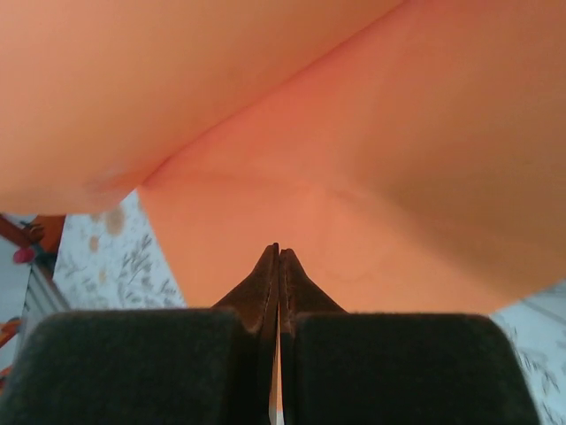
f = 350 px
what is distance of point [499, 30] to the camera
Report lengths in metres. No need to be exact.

0.15 metres

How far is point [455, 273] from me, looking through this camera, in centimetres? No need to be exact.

16 centimetres

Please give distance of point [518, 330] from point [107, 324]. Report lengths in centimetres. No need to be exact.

17 centimetres

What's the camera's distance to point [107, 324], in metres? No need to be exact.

0.03 metres

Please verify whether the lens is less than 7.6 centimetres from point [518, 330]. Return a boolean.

false

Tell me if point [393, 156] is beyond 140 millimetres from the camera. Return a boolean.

true

